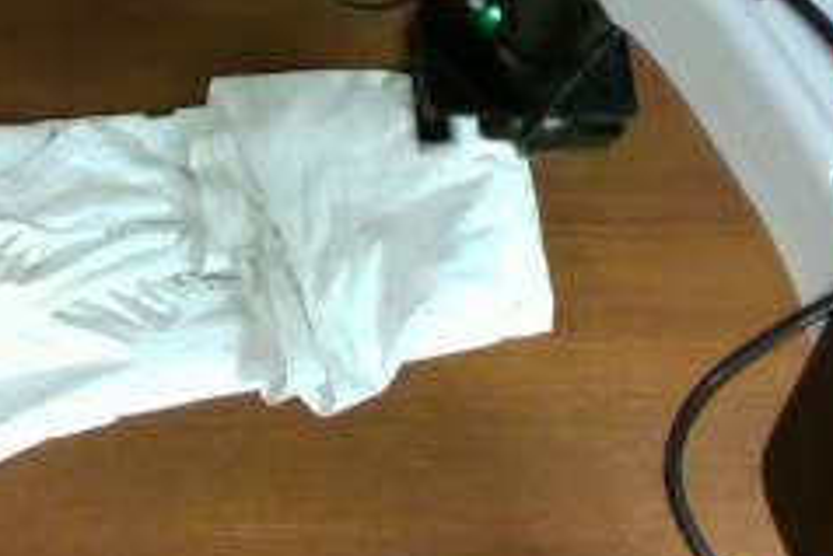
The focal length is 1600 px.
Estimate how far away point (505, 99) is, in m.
0.749
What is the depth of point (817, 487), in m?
0.515
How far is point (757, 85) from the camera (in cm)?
52.9
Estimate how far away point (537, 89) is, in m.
0.736
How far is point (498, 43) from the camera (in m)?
0.728
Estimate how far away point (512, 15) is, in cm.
71.5
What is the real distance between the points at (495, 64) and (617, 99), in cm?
6.7
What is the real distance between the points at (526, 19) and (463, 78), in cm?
5.9
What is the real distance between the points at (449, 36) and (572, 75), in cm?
6.4
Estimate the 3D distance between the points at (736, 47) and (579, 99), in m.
0.217
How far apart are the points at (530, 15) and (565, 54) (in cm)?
2.8
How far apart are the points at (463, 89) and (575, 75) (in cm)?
5.2
